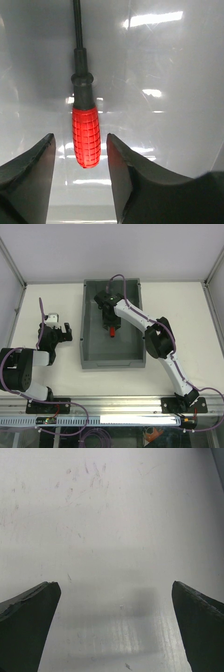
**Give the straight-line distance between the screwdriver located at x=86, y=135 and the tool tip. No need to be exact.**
approx. 1 centimetre

